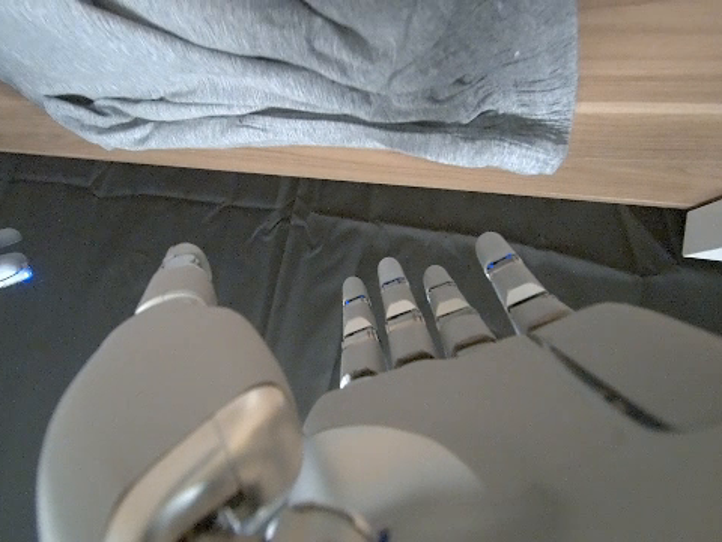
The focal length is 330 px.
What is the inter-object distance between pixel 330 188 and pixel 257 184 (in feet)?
0.368

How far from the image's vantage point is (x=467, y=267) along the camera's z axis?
16.83 inches

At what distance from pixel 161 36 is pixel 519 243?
39.5cm

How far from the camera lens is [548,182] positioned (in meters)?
0.383

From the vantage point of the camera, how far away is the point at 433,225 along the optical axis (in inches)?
17.37

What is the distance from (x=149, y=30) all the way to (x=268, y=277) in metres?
0.302

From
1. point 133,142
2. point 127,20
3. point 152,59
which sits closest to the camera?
point 127,20

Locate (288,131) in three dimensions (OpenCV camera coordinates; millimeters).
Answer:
(-66, -112, 293)

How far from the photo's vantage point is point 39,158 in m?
0.589

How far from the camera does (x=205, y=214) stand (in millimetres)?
492

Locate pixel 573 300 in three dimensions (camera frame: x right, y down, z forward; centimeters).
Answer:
(23.1, 3.1, 40.5)

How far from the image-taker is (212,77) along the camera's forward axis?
0.234 m

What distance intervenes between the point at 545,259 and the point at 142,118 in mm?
470

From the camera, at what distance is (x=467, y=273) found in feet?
1.400

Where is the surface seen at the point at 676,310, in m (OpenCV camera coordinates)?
(0.318, 0.039, 0.389)

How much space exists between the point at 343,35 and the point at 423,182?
0.819ft

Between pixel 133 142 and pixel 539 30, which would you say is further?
pixel 133 142

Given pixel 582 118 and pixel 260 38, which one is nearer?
pixel 260 38

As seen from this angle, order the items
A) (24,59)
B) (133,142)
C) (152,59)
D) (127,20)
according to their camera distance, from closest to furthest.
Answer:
(127,20), (152,59), (24,59), (133,142)

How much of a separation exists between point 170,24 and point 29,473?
2.457ft

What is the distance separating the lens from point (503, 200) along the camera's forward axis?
1.420 feet

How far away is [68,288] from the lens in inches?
20.89

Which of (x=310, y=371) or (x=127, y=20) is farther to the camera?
(x=310, y=371)
